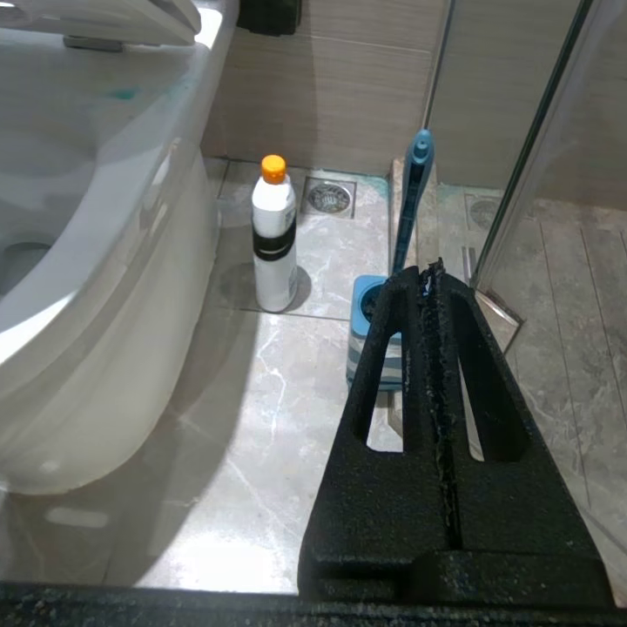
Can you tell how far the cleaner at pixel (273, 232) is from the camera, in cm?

Around 77 cm.

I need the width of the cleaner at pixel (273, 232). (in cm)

Looks like 6 cm.

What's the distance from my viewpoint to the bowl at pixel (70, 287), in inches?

It's about 17 in away.

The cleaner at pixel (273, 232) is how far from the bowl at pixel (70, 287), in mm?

366 mm

